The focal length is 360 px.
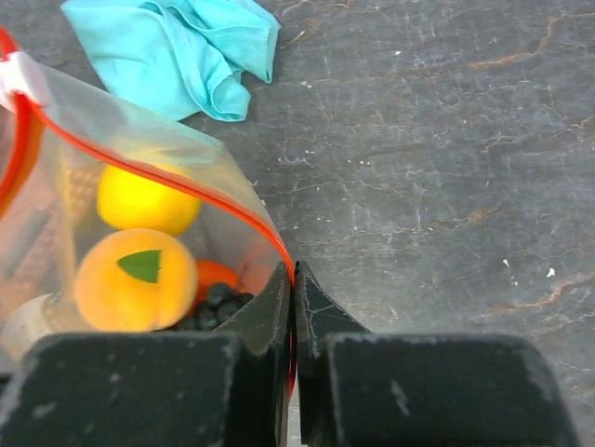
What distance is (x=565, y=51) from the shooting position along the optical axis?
1.304ft

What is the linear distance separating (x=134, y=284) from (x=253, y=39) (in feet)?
0.99

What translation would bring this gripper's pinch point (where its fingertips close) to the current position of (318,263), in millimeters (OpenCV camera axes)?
(24, 24, 239)

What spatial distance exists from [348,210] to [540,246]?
206 mm

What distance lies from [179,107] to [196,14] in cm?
9.9

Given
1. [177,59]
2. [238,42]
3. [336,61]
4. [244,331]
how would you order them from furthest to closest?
[336,61] > [238,42] > [177,59] > [244,331]

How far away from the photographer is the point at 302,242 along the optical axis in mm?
391

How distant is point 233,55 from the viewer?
38.3cm

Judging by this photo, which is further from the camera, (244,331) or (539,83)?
(539,83)

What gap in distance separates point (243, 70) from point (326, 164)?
140 millimetres

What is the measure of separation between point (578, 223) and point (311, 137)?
0.979 feet

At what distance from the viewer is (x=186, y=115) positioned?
390 mm

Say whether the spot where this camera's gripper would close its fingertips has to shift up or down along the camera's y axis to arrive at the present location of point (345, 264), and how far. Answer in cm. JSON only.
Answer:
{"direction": "down", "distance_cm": 2.5}

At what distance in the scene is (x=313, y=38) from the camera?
41.1cm

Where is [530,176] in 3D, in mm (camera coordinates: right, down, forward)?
(251, -52, 387)

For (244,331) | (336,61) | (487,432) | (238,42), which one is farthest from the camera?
(336,61)

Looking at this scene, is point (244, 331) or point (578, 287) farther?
point (578, 287)

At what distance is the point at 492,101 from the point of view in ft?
1.30

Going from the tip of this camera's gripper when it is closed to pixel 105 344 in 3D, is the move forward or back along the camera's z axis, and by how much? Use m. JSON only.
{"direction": "back", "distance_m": 0.115}

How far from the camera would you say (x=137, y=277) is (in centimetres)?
15.7

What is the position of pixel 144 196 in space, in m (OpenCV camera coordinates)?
(-0.071, -0.013, 0.167)

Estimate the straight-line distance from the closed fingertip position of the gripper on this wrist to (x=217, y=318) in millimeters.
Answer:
55

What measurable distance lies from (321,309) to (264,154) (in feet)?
1.07

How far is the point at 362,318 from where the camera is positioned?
381 mm

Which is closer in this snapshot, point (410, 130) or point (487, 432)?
point (487, 432)

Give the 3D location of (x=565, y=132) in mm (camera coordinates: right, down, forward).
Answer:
(291, -100, 389)

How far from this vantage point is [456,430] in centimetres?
2.9
